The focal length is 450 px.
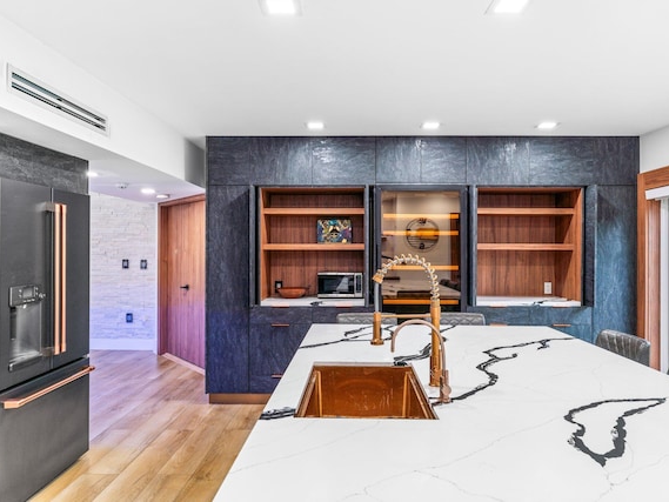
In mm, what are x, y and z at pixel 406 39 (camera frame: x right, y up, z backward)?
(348, 1023, -2144)

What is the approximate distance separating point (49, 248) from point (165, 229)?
11.0 feet

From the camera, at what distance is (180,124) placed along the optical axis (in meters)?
3.66

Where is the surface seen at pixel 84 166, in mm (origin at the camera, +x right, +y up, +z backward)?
(-1709, 578, -3086)

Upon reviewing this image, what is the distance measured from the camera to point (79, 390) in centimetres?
285

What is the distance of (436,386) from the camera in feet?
4.84

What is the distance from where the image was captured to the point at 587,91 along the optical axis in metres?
2.78

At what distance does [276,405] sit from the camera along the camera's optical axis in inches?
52.4

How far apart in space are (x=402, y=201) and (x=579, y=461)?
3.05 meters

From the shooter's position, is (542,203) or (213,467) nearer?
(213,467)

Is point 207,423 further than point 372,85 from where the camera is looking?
Yes

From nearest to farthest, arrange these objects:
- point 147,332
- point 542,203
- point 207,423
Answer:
point 207,423
point 542,203
point 147,332

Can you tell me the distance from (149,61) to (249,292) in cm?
203

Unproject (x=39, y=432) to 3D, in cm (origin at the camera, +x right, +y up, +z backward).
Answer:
(-162, -100, -249)

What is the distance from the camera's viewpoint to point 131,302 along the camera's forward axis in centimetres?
603

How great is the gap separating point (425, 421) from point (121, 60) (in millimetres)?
2391

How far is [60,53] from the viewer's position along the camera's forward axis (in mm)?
2365

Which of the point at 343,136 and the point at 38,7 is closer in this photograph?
the point at 38,7

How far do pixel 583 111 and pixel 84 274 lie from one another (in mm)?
3596

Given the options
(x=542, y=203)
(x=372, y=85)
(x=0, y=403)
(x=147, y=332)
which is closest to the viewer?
(x=0, y=403)

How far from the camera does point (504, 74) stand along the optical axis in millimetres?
2554

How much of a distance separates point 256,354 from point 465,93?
2703 millimetres

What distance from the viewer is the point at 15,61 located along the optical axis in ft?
6.85
